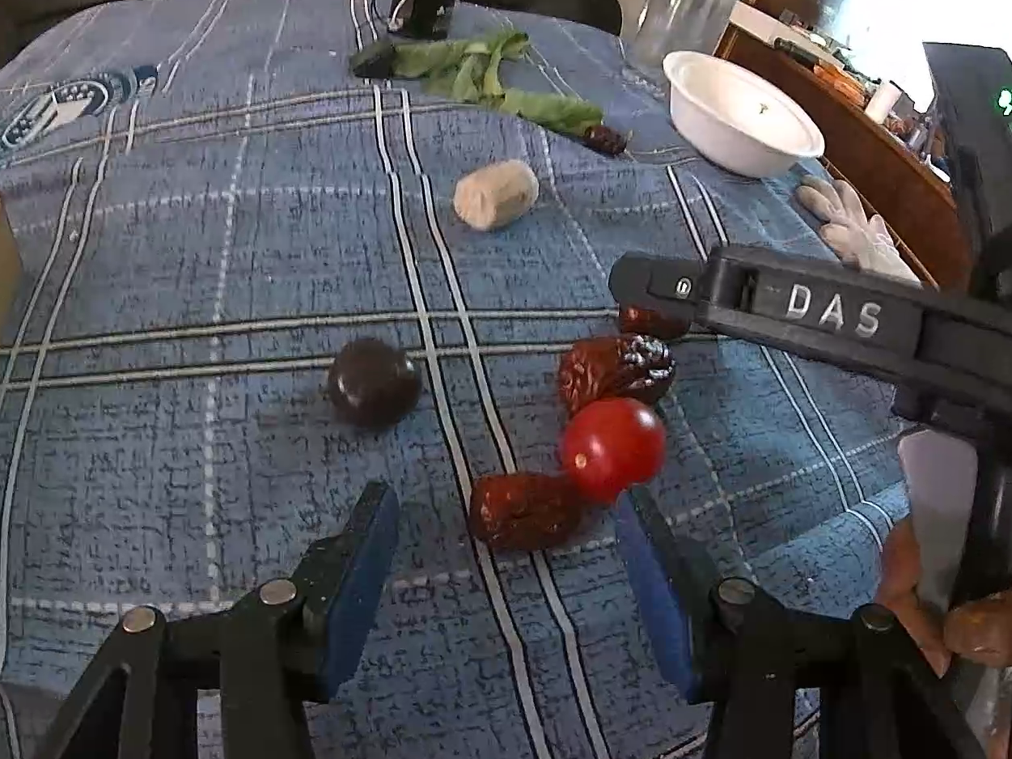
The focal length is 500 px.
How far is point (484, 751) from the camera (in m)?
0.091
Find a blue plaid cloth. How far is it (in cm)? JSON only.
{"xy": [225, 208], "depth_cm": 17.2}
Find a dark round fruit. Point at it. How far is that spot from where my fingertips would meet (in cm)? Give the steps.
Where the fingertips would meet: at (507, 494), depth ≈ 13.1 cm
Dark round fruit: at (373, 383), depth ≈ 13.2 cm
Ahead = object depth - fingertip depth = 13.2 - 13.1 = 0.1 cm
Right of the fingertips ≈ -3.6 cm
Down from the fingertips ≈ -3.0 cm
Distance = √(ahead² + right² + down²) = √(0.1² + (-3.6)² + (-3.0)²) = 4.7 cm
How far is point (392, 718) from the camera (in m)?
0.091
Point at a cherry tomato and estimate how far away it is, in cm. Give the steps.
Location: (611, 446)
Edge pixels: (566, 474), (658, 418)
Apparent span = √((658 - 566)² + (474 - 418)²) = 108 px
Actual span ≈ 3.0 cm
Depth = focal length · actual span / apparent span = 500 · 3.0 / 108 = 13.9 cm
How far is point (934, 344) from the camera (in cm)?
7.0
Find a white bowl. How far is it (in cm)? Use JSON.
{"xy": [737, 138], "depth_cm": 30.5}
